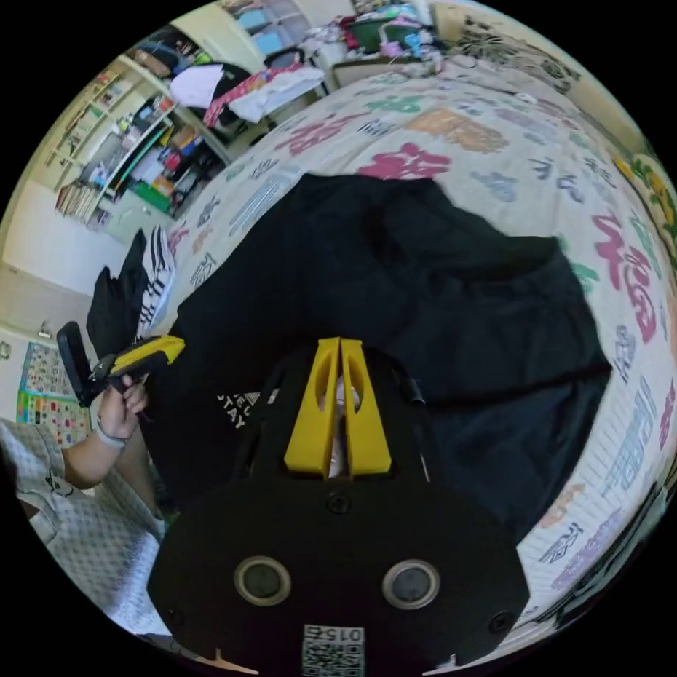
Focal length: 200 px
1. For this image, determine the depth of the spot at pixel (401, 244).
194 millimetres.
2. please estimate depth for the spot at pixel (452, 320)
165 millimetres.
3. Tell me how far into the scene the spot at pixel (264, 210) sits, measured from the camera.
295 millimetres.
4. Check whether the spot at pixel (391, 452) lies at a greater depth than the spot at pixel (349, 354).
No.
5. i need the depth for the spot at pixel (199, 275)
320 millimetres.
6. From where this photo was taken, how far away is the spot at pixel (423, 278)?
180 millimetres.
